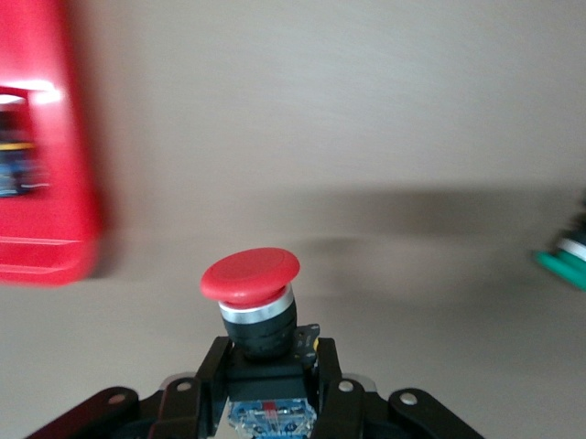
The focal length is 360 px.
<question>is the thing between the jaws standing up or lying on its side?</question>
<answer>standing upright</answer>
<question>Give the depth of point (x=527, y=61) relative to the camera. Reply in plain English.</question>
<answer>Its depth is about 17.9cm.</answer>
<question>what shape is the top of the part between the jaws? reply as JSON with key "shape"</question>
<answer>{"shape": "round"}</answer>
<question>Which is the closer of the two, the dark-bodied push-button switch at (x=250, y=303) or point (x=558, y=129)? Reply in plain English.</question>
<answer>The closer one is the dark-bodied push-button switch at (x=250, y=303).</answer>
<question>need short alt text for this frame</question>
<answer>Red-topped push button in black gripper</answer>
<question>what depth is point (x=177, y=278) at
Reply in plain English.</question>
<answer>Looks like 26.4cm.</answer>
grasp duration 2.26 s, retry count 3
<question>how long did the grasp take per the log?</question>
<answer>2.26 s</answer>
